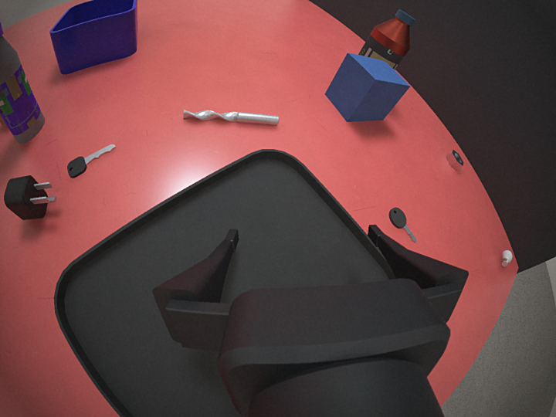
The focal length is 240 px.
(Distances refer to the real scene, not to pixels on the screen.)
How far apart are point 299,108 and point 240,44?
0.571 feet

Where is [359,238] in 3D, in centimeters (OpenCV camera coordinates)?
(7.3, 2.7, 20.0)

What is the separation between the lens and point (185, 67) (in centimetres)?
25.1

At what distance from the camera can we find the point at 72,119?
173mm

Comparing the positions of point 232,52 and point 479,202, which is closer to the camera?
point 232,52

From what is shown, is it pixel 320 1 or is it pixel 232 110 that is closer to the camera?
pixel 232 110

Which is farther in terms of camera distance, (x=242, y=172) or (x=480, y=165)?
(x=480, y=165)

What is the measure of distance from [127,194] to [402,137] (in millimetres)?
362

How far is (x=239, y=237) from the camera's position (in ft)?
0.567

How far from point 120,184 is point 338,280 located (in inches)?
7.74

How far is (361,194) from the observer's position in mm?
233

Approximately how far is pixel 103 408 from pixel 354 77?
0.400 m

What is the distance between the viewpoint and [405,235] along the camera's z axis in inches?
8.96

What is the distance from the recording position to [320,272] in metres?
0.178

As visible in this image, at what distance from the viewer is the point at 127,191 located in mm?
164

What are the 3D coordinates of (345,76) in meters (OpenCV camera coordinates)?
(0.086, -0.168, 0.257)

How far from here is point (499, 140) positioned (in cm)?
30.8
